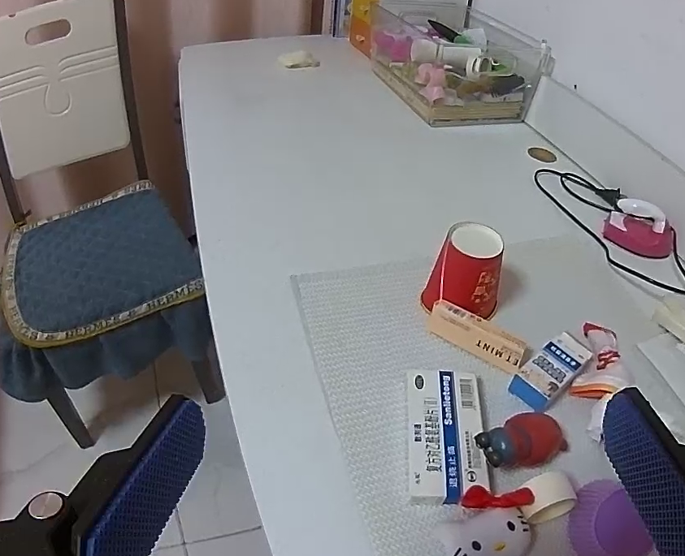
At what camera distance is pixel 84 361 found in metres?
0.87

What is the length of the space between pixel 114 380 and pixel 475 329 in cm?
108.9

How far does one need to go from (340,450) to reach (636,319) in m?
0.34

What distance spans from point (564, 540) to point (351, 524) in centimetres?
15.1

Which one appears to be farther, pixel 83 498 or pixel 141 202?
pixel 141 202

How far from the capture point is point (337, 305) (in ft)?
1.52

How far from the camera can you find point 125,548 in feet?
0.25

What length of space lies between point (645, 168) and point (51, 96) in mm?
1142

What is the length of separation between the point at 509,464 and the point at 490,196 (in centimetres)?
39.3

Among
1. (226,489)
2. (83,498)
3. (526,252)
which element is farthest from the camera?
(226,489)

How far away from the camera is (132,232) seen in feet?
3.28

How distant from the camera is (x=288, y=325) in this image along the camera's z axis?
444 millimetres

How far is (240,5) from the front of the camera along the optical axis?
3.665ft

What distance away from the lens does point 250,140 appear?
2.308 ft

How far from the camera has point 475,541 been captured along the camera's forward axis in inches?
10.81

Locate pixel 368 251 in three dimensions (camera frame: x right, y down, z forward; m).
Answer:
(0.027, -0.028, 0.524)

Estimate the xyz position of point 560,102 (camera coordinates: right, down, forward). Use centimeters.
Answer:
(34.8, -28.6, 71.8)

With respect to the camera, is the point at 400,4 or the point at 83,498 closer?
the point at 83,498

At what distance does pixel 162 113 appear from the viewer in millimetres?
1242

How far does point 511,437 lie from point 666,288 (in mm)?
290

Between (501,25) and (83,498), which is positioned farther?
(501,25)

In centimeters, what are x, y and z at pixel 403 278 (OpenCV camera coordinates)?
(6.0, 0.1, 49.4)

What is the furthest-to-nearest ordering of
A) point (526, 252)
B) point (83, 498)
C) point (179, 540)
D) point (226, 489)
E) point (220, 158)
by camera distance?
1. point (226, 489)
2. point (179, 540)
3. point (220, 158)
4. point (526, 252)
5. point (83, 498)
